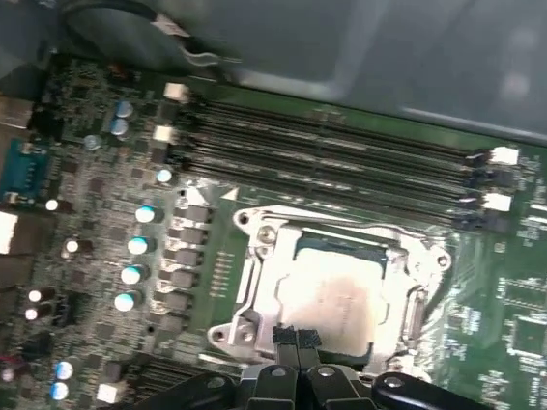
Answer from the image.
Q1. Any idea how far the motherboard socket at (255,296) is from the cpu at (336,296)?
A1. 37 millimetres.

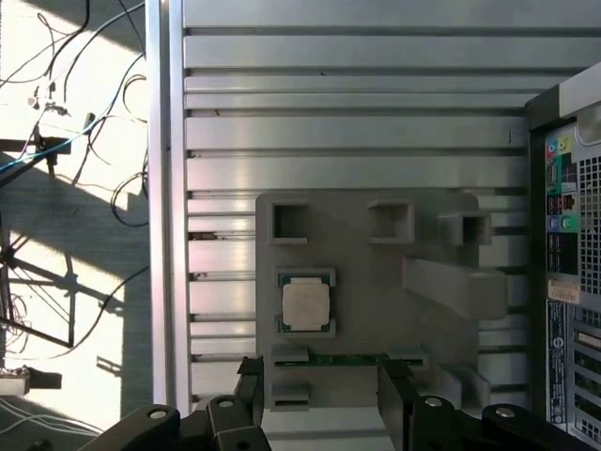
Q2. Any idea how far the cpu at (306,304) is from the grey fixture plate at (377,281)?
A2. 73 millimetres.

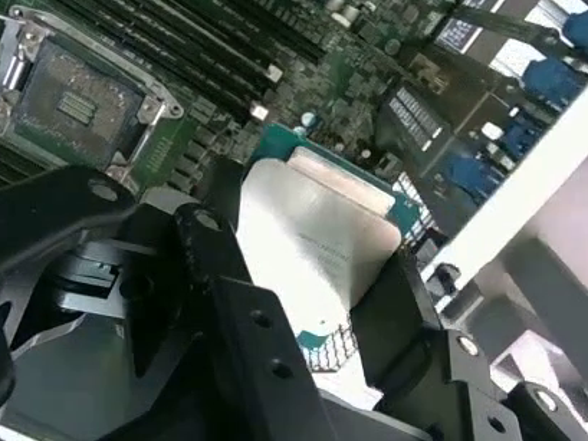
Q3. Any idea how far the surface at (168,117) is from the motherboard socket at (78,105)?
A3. 51 millimetres.

